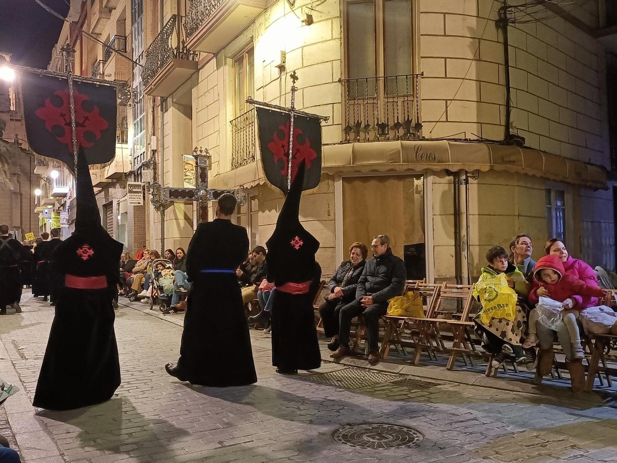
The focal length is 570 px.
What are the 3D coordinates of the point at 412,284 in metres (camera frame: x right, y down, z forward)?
(1.62, 0.82, 8.94)

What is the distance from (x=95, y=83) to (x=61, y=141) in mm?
791

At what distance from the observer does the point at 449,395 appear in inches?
232

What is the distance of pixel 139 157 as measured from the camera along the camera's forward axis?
76.8ft

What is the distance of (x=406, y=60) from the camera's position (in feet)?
37.5

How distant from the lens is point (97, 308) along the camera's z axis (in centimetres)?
581

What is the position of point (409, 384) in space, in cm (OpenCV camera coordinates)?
(113, 172, 642)

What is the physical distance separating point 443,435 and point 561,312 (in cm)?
208

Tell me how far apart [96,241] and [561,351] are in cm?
507

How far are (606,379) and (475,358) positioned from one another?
1755 millimetres

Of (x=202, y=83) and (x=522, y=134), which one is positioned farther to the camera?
(x=202, y=83)

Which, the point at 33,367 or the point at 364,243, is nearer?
the point at 33,367

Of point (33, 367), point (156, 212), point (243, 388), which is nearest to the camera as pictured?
point (243, 388)

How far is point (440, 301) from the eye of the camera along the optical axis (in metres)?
7.84

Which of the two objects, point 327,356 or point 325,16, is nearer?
point 327,356

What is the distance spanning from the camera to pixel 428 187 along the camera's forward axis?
11.0m

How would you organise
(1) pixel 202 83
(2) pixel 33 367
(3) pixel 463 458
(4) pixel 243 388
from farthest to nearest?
(1) pixel 202 83 > (2) pixel 33 367 > (4) pixel 243 388 > (3) pixel 463 458

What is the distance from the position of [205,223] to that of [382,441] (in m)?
3.18

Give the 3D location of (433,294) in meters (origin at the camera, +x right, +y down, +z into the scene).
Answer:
(1.75, 0.89, 8.01)

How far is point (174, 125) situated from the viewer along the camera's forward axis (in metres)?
19.7

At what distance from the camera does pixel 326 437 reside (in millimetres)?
4563

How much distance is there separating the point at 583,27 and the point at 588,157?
3.08 meters

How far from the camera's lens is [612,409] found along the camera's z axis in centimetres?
530
